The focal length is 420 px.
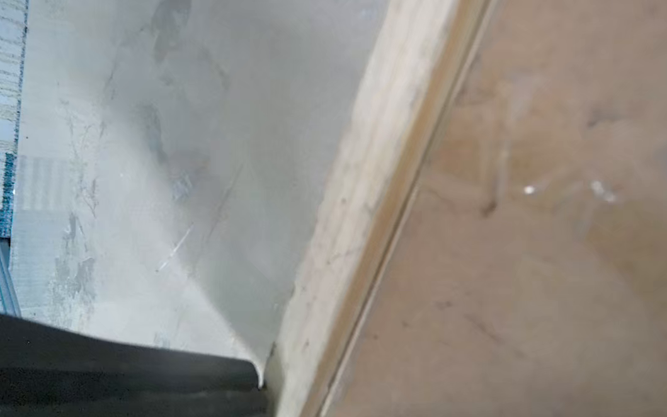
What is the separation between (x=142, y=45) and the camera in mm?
215

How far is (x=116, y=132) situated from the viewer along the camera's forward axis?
0.775 feet

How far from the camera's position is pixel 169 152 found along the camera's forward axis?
0.616 ft

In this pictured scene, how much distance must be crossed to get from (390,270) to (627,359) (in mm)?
47

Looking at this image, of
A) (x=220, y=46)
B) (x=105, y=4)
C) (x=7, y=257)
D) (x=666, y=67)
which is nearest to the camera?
(x=666, y=67)

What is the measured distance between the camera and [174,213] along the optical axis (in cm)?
18.2

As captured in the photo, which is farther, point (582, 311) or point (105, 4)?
point (105, 4)

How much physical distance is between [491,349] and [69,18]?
34.9 centimetres

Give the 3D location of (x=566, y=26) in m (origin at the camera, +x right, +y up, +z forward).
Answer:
(0.038, 0.027, 0.075)

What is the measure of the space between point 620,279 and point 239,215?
111mm

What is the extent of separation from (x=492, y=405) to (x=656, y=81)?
0.057m

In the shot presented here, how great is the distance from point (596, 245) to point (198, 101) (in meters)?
0.146

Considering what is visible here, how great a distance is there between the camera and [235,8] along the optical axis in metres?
0.155

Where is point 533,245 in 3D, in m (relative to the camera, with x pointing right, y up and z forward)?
(0.035, -0.007, 0.076)

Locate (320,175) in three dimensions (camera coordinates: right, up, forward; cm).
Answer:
(-0.4, 0.8, 11.7)

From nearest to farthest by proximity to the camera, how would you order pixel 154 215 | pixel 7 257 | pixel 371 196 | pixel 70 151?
pixel 371 196 < pixel 154 215 < pixel 70 151 < pixel 7 257

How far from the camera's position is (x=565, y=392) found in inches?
2.78

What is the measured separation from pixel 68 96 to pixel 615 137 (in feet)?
1.106

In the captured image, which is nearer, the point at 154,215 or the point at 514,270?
the point at 514,270

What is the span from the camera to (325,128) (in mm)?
117

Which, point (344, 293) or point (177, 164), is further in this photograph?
point (177, 164)

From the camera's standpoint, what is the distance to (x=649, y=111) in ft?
0.217

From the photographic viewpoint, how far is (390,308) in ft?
0.319
